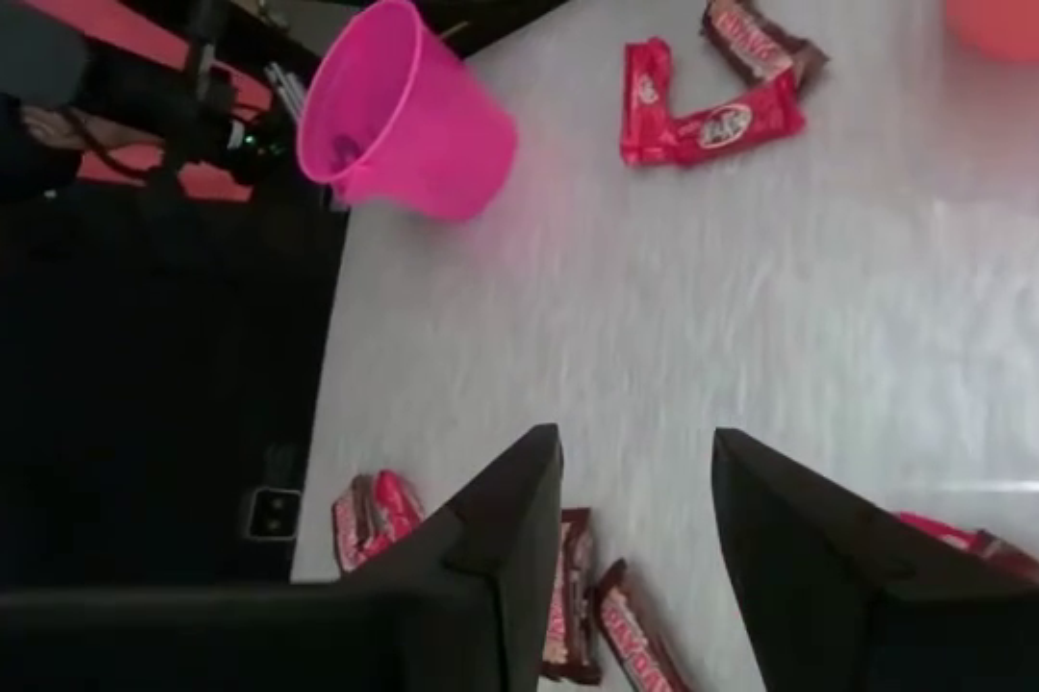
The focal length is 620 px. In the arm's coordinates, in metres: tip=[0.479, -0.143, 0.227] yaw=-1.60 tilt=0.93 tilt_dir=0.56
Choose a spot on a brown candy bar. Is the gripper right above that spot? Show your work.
Brown candy bar: pixel (622, 612)
Where the gripper would land: (904, 536)
Gap right in the picture ≈ -0.142 m
Gap up in the picture ≈ -0.034 m
Picture right, in the arm's axes = (cos(yaw), sin(yaw)) = (cos(-1.60), sin(-1.60)) = (-0.029, -1.000)
Picture up, in the arm's axes = (-sin(yaw), cos(yaw)) = (1.000, -0.029)
Move = gap right × picture right + gap up × picture up = -0.142 × (-0.029, -1.000) + (-0.034) × (1.000, -0.029) = (-0.030, 0.143) m
Target = tip + move = (0.479, -0.143) + (-0.030, 0.143) = (0.449, 0.000) m
Distance to move = √((-0.030)² + 0.143²) = 0.146 m
Lined up (within 0.02 m)? 0.146 ≥ 0.02, so no
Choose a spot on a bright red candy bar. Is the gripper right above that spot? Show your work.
Bright red candy bar: pixel (759, 118)
Where the gripper would land: (904, 536)
Gap right in the picture ≈ -0.033 m
Gap up in the picture ≈ 0.234 m
Picture right, in the arm's axes = (cos(yaw), sin(yaw)) = (cos(-1.60), sin(-1.60)) = (-0.029, -1.000)
Picture up, in the arm's axes = (-sin(yaw), cos(yaw)) = (1.000, -0.029)
Move = gap right × picture right + gap up × picture up = -0.033 × (-0.029, -1.000) + 0.234 × (1.000, -0.029) = (0.235, 0.026) m
Target = tip + move = (0.479, -0.143) + (0.235, 0.026) = (0.714, -0.117) m
Distance to move = √(0.235² + 0.026²) = 0.236 m
Lined up (within 0.02 m)? 0.236 ≥ 0.02, so no
